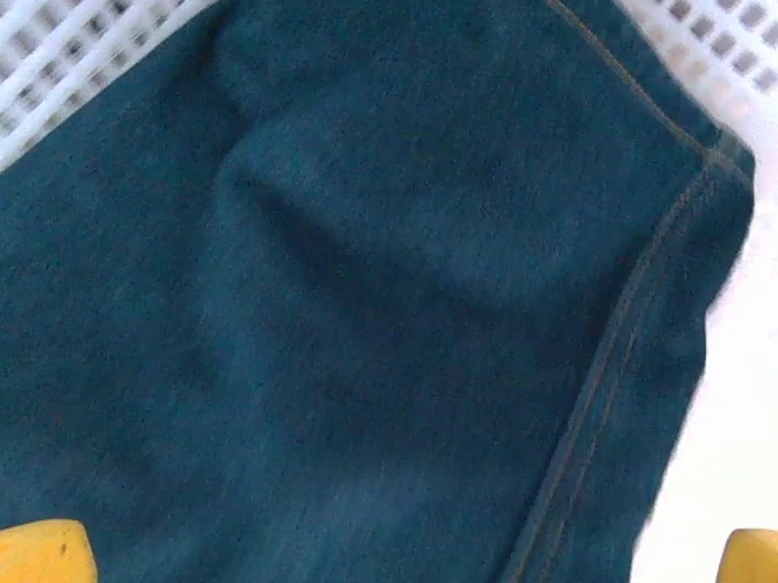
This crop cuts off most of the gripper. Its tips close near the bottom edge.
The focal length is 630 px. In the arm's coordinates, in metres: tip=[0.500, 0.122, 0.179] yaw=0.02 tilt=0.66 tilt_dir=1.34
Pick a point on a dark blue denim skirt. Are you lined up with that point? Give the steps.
Dark blue denim skirt: at (349, 340)
Going straight down, the gripper lands at: (345, 500)
Gap right in the image ≈ 0.001 m
Gap up in the image ≈ 0.048 m
Image right, in the arm's axes = (cos(yaw), sin(yaw)) = (cos(0.02), sin(0.02)) = (1.000, 0.020)
Image up, in the arm's axes = (-sin(yaw), cos(yaw)) = (-0.020, 1.000)
Move = gap right × image right + gap up × image up = 0.001 × (1.000, 0.020) + 0.048 × (-0.020, 1.000) = (0.000, 0.048) m
Target = tip + move = (0.500, 0.122) + (0.000, 0.048) = (0.500, 0.170) m
Length of the move = √(0.000² + 0.048²) = 0.048 m
Lined up (within 0.02 m)? 0.048 ≥ 0.02, so no
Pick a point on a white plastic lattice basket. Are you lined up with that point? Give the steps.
White plastic lattice basket: at (44, 50)
Going straight down, the gripper lands at: (345, 500)
Gap right in the image ≈ -0.093 m
Gap up in the image ≈ 0.132 m
Image right, in the arm's axes = (cos(yaw), sin(yaw)) = (cos(0.02), sin(0.02)) = (1.000, 0.020)
Image up, in the arm's axes = (-sin(yaw), cos(yaw)) = (-0.020, 1.000)
Move = gap right × image right + gap up × image up = -0.093 × (1.000, 0.020) + 0.132 × (-0.020, 1.000) = (-0.096, 0.130) m
Target = tip + move = (0.500, 0.122) + (-0.096, 0.130) = (0.404, 0.252) m
Length of the move = √((-0.096)² + 0.130²) = 0.162 m
Lined up (within 0.02 m)? 0.162 ≥ 0.02, so no
